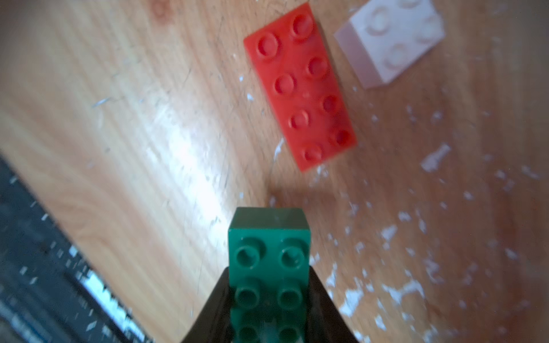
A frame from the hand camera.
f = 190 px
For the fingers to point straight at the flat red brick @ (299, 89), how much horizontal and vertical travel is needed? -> right by 1.3 cm and up by 7.9 cm
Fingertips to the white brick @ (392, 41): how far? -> about 11.5 cm
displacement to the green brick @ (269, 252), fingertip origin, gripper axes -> left by 0.0 cm, up by 2.7 cm and back by 1.0 cm
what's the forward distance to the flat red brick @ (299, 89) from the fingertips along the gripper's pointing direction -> about 2.9 cm
